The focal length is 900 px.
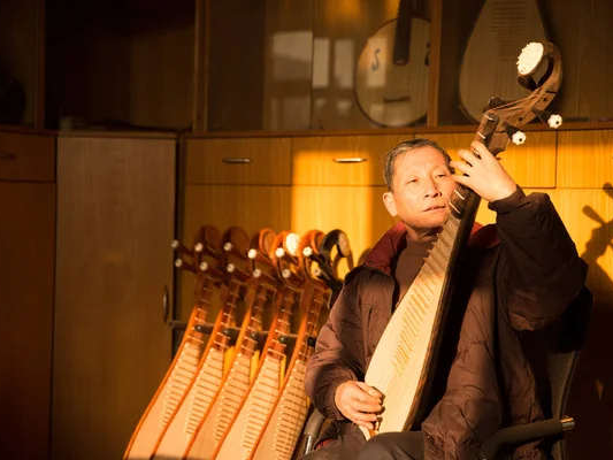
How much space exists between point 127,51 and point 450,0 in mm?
1859

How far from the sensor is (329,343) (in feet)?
7.32

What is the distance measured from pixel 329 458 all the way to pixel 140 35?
2.75m

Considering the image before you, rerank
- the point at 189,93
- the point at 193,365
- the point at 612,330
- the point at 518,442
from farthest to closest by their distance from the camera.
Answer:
the point at 189,93 > the point at 193,365 > the point at 612,330 > the point at 518,442

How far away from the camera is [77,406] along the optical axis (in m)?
3.56

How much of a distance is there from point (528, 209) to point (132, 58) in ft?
9.77

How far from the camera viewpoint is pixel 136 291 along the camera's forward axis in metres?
3.53

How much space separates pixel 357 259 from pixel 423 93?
23.8 inches

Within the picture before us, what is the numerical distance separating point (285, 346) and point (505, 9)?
1305mm

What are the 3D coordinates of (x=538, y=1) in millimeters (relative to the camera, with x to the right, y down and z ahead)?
(728, -715, 2821)

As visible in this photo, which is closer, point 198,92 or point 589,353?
point 589,353

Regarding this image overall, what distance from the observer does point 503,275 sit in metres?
1.91

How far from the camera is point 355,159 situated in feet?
9.93

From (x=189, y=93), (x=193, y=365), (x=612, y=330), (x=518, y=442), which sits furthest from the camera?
(x=189, y=93)

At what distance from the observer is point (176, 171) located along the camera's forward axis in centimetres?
353

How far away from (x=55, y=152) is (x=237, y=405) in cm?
128

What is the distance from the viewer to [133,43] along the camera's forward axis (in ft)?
14.0

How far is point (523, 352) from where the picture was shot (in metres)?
1.97

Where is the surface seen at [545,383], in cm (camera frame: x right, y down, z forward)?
(53, 34, 200)

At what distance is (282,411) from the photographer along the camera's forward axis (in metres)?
2.83

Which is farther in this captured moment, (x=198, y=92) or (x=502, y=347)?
(x=198, y=92)

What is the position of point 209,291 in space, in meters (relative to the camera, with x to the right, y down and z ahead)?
(-0.34, 0.22, 3.22)

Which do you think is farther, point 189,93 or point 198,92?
point 189,93
